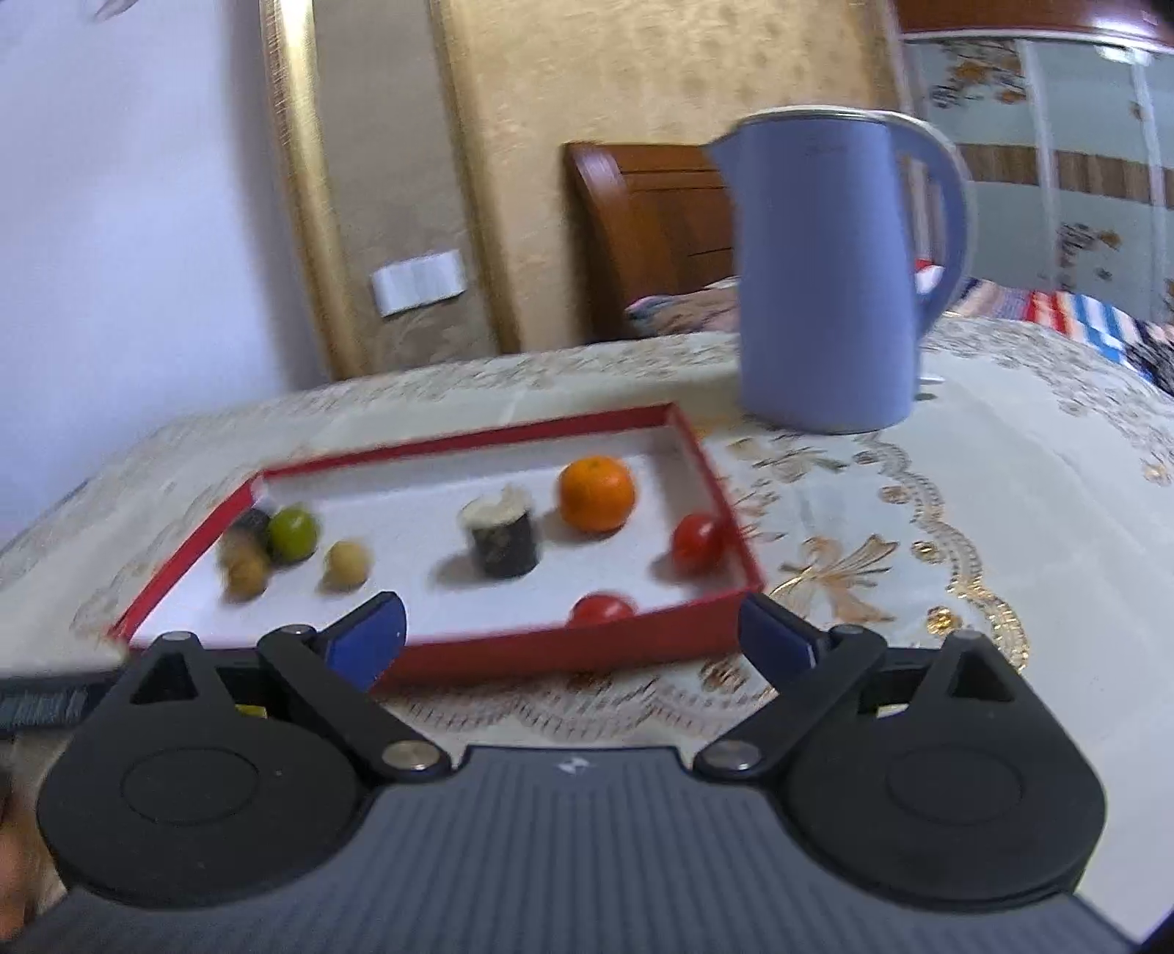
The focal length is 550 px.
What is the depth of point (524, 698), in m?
0.20
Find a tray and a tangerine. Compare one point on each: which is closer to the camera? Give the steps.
Tray: at (442, 475), depth ≈ 36.9 cm
Tangerine: at (596, 488), depth ≈ 27.6 cm
Compare the depths: 27.6 < 36.9
Closer to the camera: tangerine
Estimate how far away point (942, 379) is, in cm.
40.8
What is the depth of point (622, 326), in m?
1.22
